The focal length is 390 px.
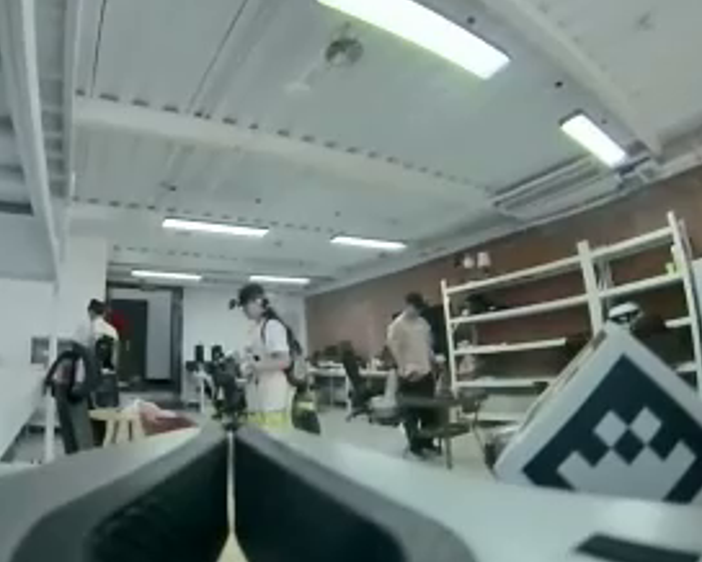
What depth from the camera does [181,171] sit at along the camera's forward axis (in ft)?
11.076

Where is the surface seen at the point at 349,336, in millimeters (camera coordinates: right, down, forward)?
(-8, 862, 6153)

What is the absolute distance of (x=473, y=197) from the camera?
183.71 inches

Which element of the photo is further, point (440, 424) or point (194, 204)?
point (194, 204)

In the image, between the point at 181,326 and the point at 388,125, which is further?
the point at 181,326

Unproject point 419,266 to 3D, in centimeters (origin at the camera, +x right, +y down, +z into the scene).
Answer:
(102.5, -20.5, 599.7)

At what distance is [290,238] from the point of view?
5105 mm

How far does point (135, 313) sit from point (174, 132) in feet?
10.965

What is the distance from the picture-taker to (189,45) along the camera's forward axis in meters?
1.898

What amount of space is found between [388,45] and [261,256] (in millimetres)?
3582

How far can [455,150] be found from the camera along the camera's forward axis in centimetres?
377.6

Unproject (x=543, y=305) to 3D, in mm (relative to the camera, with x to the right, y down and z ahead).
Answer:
(2313, 313, 4740)

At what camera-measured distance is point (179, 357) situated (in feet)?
15.964

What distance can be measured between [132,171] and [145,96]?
1.209m

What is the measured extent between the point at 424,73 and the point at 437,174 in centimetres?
176.2

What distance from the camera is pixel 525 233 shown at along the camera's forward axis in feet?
17.210

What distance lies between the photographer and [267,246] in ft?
16.919

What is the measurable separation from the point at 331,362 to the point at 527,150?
391.7 cm

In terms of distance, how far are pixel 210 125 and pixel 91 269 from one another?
3.100m

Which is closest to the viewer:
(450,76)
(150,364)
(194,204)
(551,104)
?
(450,76)

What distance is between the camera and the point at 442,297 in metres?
5.763

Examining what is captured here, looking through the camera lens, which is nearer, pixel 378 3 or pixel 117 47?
pixel 378 3

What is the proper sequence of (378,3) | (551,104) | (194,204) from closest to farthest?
1. (378,3)
2. (551,104)
3. (194,204)
